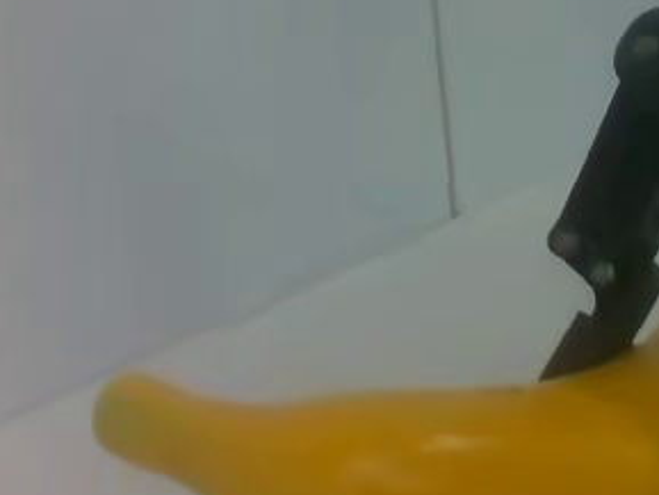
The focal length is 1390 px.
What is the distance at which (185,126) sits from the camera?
0.57 metres

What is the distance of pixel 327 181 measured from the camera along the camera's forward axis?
63.9cm

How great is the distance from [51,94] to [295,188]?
0.14 metres

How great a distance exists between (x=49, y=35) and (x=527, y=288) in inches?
9.17

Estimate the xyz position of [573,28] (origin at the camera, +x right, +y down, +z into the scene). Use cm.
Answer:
(13.7, -12.3, 76.8)

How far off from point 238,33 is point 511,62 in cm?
19.9

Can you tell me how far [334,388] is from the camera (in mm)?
532

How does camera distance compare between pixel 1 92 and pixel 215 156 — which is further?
pixel 215 156

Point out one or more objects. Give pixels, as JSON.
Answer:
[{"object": "banana", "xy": [443, 477]}]

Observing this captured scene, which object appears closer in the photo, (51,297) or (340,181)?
(51,297)

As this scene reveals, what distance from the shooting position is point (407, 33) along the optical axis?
2.180 feet

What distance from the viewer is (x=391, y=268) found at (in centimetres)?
65.5

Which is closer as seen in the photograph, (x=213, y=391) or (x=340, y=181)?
(x=213, y=391)

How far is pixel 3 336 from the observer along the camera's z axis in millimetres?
525

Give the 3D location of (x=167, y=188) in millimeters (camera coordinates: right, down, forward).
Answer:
(-66, -24, 571)

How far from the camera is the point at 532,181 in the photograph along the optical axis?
0.76 metres

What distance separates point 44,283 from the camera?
0.53 metres
